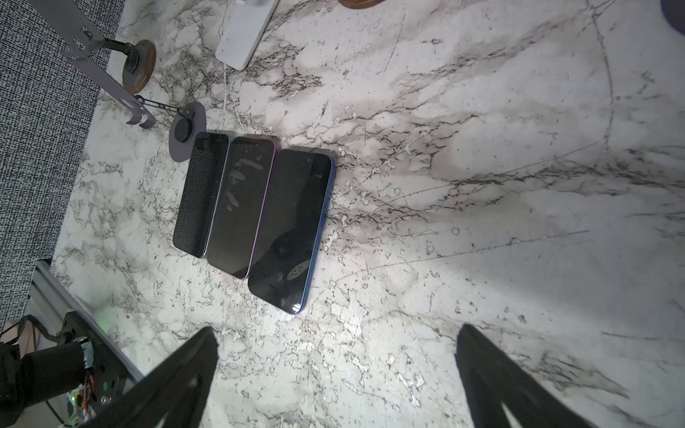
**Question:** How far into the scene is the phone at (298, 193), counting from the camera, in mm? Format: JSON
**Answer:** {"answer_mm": 237}

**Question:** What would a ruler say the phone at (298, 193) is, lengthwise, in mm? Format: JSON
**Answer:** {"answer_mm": 144}

